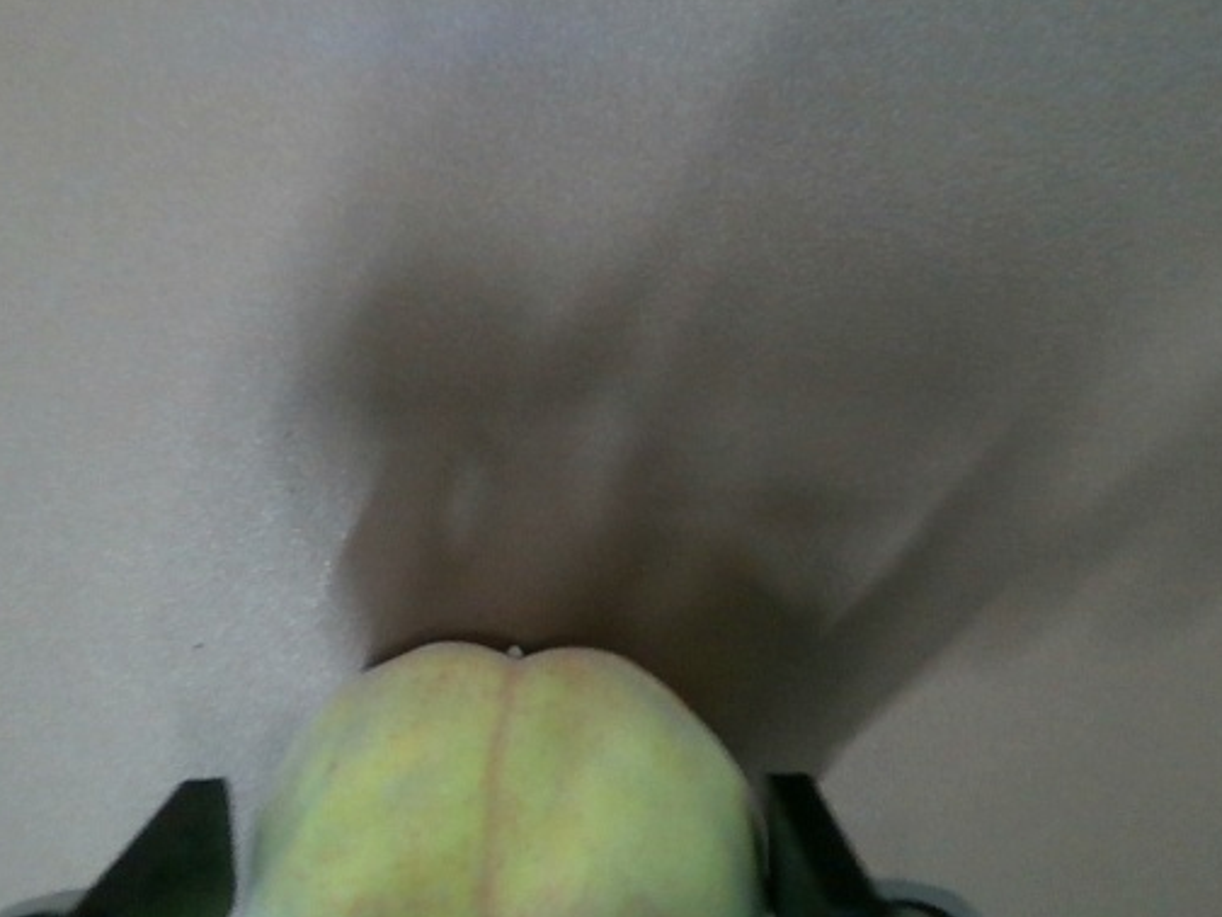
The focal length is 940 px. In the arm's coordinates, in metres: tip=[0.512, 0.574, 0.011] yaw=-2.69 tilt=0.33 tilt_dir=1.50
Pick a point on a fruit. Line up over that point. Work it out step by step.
Fruit: at (510, 845)
Spot straight below the gripper: (510, 759)
Offset right in the picture ≈ 0.010 m
Offset up in the picture ≈ 0.025 m (measured parallel to the ground, though from here the point appears below the landing spot)
Picture right, in the arm's axes = (cos(yaw), sin(yaw)) = (cos(-2.69), sin(-2.69)) = (-0.900, -0.436)
Picture up, in the arm's axes = (-sin(yaw), cos(yaw)) = (0.436, -0.900)
Move = offset right × picture right + offset up × picture up = 0.010 × (-0.900, -0.436) + 0.025 × (0.436, -0.900) = (0.002, -0.027) m
New position = tip + move = (0.512, 0.574) + (0.002, -0.027) = (0.514, 0.547) m
Length of the move = √(0.002² + (-0.027)²) = 0.027 m
Lined up already (within 0.02 m)? 0.027 ≥ 0.02, so no
